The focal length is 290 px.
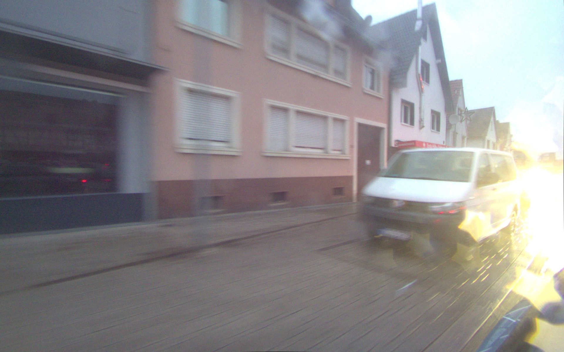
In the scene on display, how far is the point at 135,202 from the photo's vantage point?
6.61 m

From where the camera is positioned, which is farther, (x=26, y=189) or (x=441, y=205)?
(x=26, y=189)

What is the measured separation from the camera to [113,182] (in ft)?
20.8

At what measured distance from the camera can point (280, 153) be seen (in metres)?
9.64

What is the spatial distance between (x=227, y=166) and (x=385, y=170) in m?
4.33

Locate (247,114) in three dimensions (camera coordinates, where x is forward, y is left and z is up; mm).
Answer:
(8745, 924, 1681)

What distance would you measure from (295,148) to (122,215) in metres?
6.07

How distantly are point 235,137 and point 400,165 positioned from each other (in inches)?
186

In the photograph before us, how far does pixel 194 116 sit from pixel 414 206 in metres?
5.76

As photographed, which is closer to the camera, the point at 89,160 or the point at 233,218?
the point at 89,160

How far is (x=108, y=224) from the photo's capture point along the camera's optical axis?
6200 millimetres

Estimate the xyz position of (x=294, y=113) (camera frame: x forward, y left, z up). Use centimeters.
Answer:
(1017, -57, 199)

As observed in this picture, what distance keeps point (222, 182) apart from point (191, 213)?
1.21 metres

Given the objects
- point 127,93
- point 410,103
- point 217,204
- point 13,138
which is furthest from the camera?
point 410,103

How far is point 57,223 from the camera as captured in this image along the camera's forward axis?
564 cm

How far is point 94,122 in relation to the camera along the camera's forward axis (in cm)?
1015

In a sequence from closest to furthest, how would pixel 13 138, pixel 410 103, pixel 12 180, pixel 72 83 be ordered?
1. pixel 12 180
2. pixel 72 83
3. pixel 13 138
4. pixel 410 103

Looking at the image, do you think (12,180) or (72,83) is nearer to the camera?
(12,180)

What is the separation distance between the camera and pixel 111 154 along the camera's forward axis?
6.28 m

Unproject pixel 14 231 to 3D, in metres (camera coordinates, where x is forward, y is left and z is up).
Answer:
(5.24, 4.74, -1.02)

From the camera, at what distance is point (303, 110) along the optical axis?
1065cm

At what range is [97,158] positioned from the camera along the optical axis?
610 centimetres

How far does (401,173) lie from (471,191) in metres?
1.14
